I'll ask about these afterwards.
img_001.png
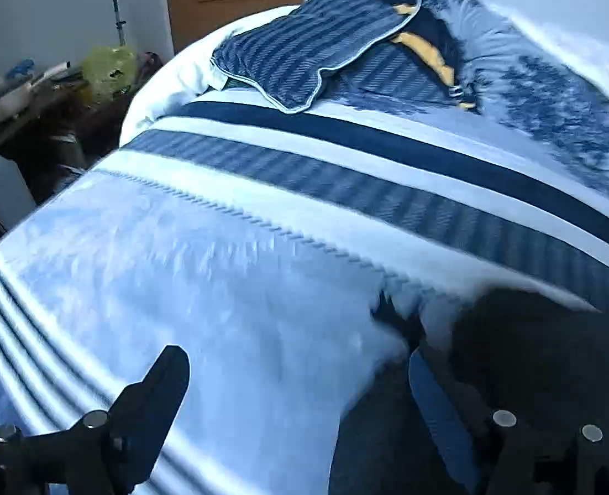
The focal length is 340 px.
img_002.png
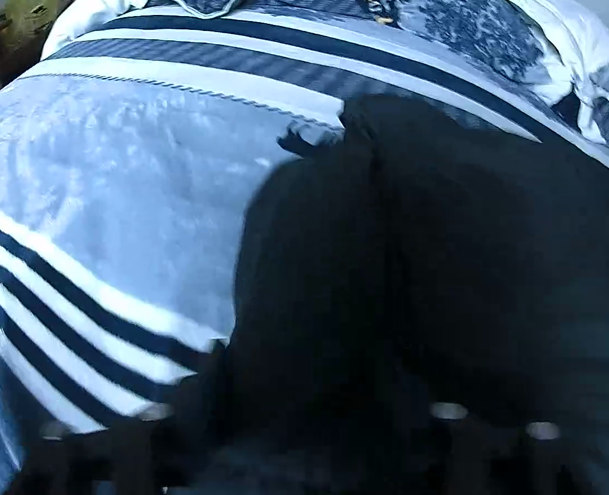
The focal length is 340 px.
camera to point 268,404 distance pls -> 10.0 centimeters
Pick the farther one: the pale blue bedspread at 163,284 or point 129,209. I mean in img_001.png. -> point 129,209
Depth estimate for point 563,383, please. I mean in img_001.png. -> 20.4 centimeters
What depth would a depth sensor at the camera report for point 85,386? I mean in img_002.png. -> 14.2 centimeters
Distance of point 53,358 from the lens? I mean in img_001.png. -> 23.9 centimeters
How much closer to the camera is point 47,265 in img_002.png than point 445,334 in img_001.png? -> 9.8 centimeters
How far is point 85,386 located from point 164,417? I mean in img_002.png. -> 11.2 centimeters
